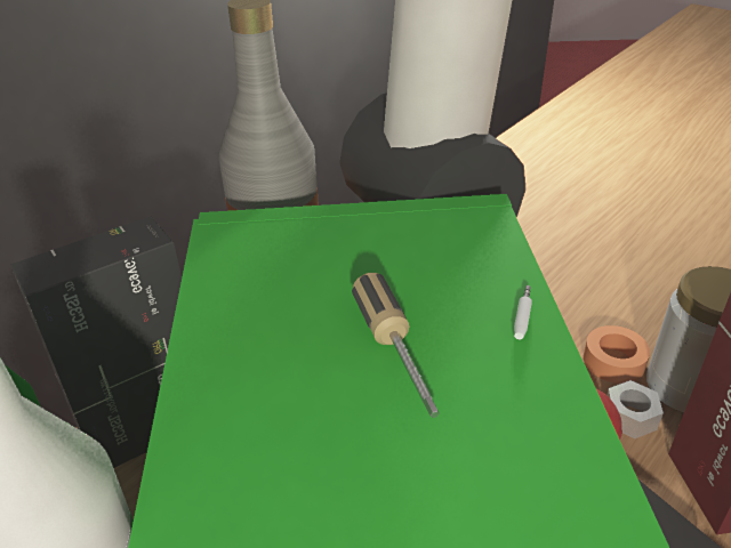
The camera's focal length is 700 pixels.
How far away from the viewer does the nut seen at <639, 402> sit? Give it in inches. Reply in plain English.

Around 22.7 in.

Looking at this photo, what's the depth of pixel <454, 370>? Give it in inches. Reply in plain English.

The camera is 14.9 in from pixel <454, 370>.

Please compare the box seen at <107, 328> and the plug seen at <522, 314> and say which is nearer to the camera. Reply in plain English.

Should be the plug.

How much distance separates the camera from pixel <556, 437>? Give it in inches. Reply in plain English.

13.5 in or so.

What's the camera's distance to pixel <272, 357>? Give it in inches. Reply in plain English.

Around 15.3 in.

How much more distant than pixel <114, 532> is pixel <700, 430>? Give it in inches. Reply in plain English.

By about 7.1 in.

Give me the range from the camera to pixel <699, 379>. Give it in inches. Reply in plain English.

About 19.3 in.

